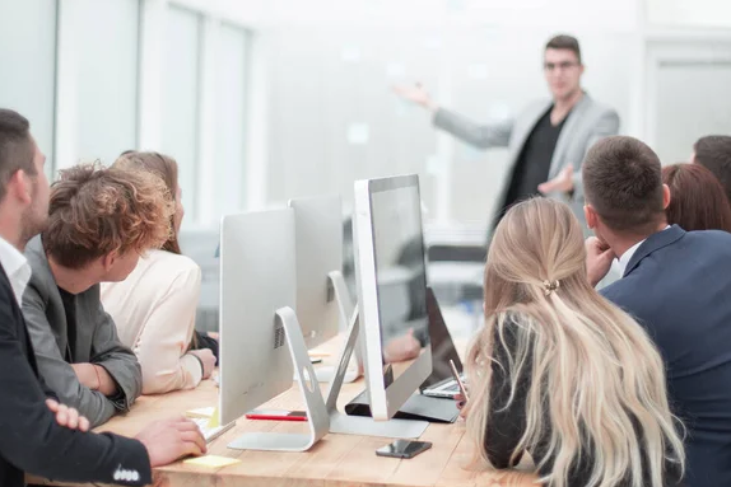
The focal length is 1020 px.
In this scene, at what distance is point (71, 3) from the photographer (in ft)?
16.0

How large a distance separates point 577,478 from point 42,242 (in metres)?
1.17

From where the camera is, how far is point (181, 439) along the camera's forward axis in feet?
6.16

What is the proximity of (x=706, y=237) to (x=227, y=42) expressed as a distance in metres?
5.62

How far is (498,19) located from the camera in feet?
23.7

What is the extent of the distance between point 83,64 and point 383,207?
3.50 m

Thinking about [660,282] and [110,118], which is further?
[110,118]

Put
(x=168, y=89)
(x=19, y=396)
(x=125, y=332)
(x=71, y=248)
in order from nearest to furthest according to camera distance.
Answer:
(x=19, y=396)
(x=71, y=248)
(x=125, y=332)
(x=168, y=89)

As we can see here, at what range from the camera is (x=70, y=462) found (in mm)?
1669

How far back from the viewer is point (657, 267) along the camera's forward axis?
2.18 meters

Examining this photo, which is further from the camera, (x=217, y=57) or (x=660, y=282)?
(x=217, y=57)

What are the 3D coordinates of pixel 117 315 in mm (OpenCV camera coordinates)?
(-604, 177, 2500)

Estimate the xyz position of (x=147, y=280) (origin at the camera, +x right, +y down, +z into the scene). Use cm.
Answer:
(-53, 9, 249)

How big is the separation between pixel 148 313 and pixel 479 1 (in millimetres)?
5289

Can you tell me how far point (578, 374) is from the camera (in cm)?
175

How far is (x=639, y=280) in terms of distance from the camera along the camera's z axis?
216cm

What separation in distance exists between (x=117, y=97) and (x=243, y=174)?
233 cm

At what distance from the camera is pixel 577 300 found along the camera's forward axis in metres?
1.86

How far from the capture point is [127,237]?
2.12 metres

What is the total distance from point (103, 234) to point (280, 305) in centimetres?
39

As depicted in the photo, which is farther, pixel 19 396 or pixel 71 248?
pixel 71 248

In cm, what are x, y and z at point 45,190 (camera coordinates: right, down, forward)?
(-56, -9, 179)

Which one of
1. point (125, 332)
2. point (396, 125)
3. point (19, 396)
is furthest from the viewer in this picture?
point (396, 125)
